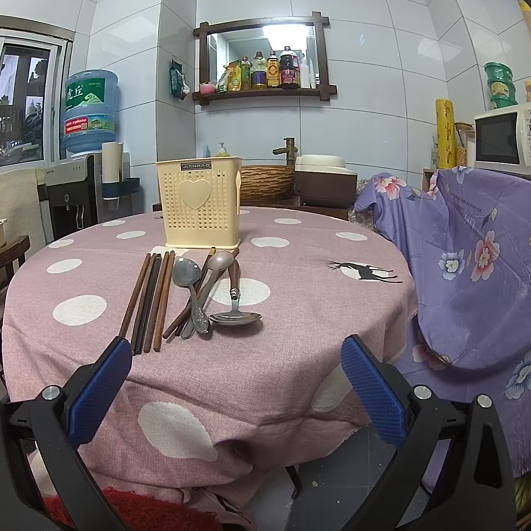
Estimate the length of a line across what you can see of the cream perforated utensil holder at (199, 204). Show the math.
Real size ≈ 13.5 cm
Edges: (161, 203), (239, 203)
Apparent size = 239 - 161 = 78 px
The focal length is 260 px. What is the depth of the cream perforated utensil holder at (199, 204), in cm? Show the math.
Distance from the camera = focal length × real size / apparent size = 260 × 13.5 / 78 = 45.0 cm
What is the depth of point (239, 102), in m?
1.233
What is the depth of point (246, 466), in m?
0.171
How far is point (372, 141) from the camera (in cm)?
110.6
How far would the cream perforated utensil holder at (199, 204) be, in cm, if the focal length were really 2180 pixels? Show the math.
Distance from the camera = focal length × real size / apparent size = 2180 × 13.5 / 78 = 377.3 cm
